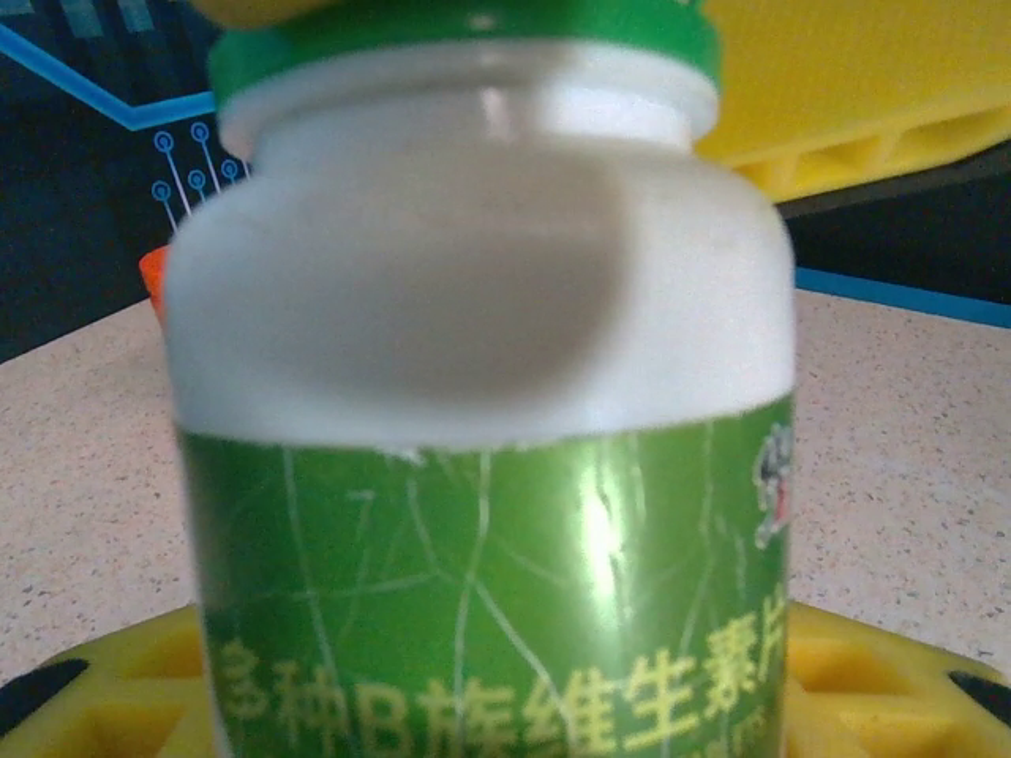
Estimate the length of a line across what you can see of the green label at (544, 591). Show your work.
Physical size: about 5.0 cm
Edge pixels: (202, 610), (784, 578)
Apparent size = sqrt((784 - 202)^2 + (610 - 578)^2) = 583 px
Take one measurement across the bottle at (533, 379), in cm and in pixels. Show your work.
Physical size: about 5.3 cm
Edge pixels: (172, 379), (793, 379)
Apparent size = 793 - 172 = 621 px
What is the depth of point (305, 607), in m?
0.046
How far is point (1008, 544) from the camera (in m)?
0.292
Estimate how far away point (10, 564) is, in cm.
31.4
